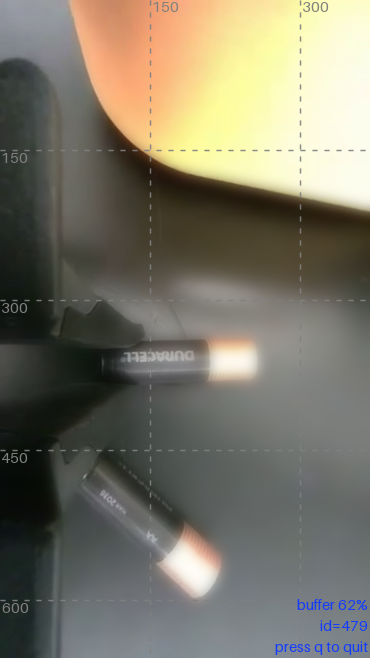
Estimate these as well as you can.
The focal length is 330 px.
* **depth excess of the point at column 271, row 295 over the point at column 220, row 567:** 1.0 inches
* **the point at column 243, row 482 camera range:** 4.7 inches
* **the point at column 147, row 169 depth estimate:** 5.1 inches
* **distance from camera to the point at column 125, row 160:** 5.1 inches
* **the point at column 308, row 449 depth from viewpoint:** 4.9 inches
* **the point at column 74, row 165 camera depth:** 4.9 inches
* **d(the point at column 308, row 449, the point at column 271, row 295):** 2.4 inches
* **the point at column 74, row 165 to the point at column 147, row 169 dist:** 1.1 inches
